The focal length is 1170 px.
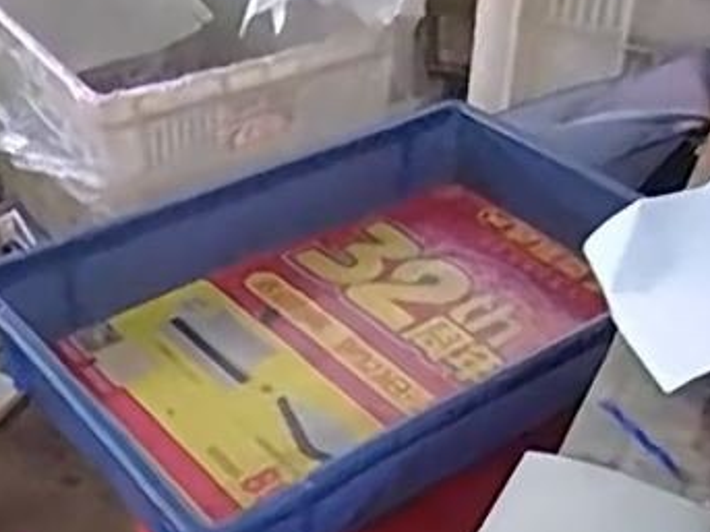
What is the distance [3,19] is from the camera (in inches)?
56.51

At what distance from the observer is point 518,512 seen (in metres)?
0.468

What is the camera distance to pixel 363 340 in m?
0.790

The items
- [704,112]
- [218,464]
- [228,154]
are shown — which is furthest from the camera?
[228,154]

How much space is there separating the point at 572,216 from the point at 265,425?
30.5 centimetres

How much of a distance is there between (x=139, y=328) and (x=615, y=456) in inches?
15.67

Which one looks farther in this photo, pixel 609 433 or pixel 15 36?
pixel 15 36

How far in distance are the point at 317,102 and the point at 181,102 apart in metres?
0.183

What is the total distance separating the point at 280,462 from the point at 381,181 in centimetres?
29.0

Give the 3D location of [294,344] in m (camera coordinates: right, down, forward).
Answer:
(-0.040, 0.053, 0.782)

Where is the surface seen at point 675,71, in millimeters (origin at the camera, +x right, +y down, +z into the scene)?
(283, -172, 1034)

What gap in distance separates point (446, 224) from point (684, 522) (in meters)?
0.483

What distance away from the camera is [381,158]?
3.000ft

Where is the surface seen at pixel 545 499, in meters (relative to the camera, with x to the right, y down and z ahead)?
(0.077, 0.094, 0.471)

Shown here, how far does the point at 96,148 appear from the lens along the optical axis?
1.330 meters

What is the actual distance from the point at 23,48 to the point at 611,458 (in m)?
1.090

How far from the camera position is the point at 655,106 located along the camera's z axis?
3.194ft

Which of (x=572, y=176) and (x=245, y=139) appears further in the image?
(x=245, y=139)

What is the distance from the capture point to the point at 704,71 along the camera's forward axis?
1009 millimetres

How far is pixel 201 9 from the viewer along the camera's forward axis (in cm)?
161.6

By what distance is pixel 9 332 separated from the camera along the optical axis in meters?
0.672

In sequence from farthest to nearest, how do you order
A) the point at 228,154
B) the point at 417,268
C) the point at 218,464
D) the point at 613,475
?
the point at 228,154
the point at 417,268
the point at 218,464
the point at 613,475

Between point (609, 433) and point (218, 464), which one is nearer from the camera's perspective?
point (609, 433)
